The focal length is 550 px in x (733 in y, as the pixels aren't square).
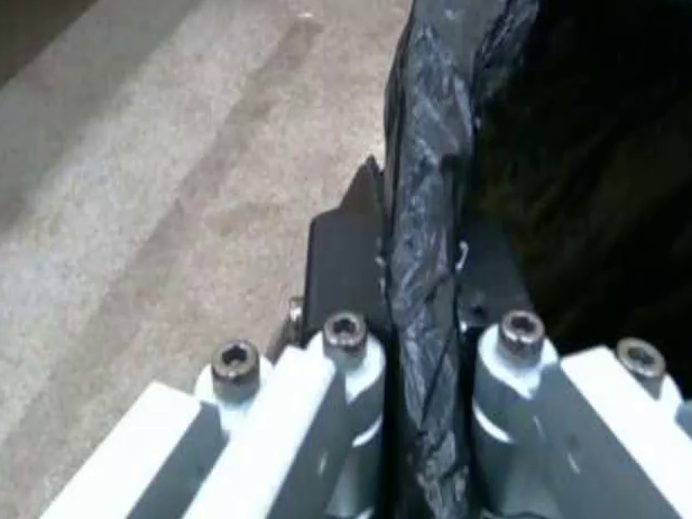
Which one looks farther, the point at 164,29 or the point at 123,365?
the point at 164,29

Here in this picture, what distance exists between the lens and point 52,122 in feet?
2.194

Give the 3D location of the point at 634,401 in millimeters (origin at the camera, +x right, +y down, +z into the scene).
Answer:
(39, 15, 76)

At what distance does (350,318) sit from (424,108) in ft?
0.114

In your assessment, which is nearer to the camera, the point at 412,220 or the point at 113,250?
the point at 412,220

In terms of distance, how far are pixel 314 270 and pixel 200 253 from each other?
18.80 inches

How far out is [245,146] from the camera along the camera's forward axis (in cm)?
66.2

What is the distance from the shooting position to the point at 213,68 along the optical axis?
2.454 ft

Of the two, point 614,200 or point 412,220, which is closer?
point 412,220

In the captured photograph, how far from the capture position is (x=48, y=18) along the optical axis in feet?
2.618

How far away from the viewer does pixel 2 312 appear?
1.681 feet

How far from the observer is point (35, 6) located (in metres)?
0.817

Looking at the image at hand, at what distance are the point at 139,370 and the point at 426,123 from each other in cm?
43.8

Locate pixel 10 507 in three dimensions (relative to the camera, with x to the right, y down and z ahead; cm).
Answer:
(-25.1, 13.9, 41.7)

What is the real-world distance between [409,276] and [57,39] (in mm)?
831

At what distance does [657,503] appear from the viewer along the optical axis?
0.213 feet

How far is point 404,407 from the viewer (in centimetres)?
9.5

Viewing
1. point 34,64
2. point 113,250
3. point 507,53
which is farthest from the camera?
point 34,64

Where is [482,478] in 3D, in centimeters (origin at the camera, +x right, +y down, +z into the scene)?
(2.3, 2.8, 9.6)

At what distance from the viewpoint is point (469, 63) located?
0.360 feet

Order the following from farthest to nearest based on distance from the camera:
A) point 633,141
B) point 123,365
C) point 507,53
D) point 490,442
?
point 123,365
point 633,141
point 507,53
point 490,442

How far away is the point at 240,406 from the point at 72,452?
0.417 m
